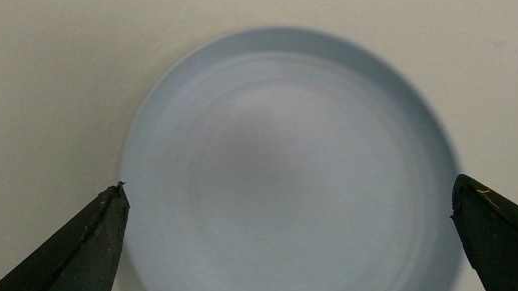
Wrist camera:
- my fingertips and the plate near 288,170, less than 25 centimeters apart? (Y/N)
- Y
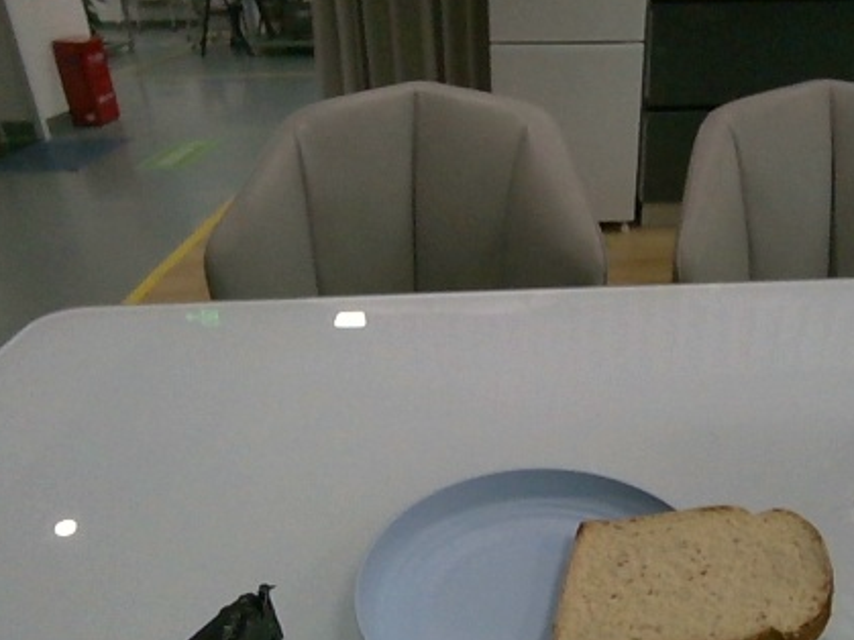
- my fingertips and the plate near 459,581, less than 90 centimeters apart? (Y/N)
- Y
